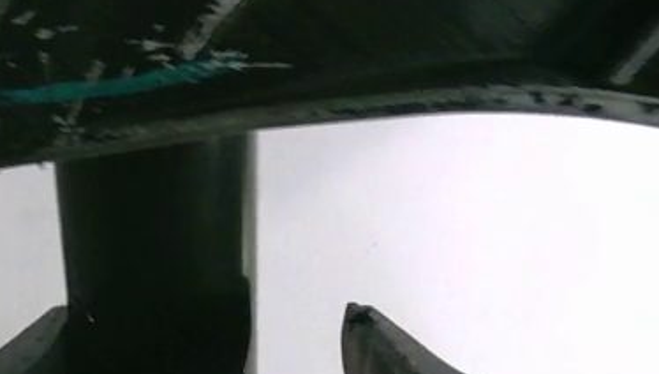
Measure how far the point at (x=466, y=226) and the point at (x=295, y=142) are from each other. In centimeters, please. 18.3
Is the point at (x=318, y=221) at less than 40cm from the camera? no
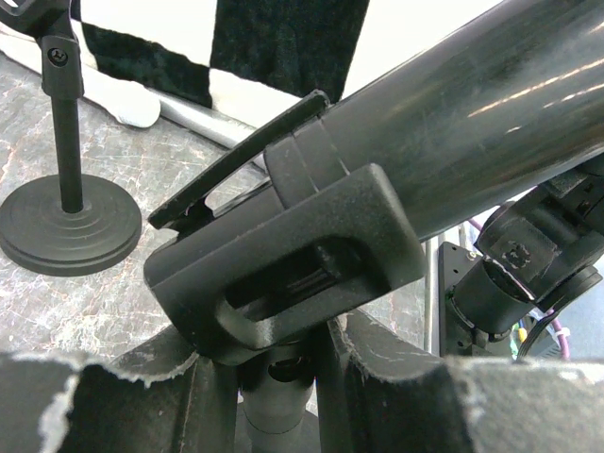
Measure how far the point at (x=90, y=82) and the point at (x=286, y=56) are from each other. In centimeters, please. 23.1
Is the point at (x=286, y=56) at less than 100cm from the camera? yes
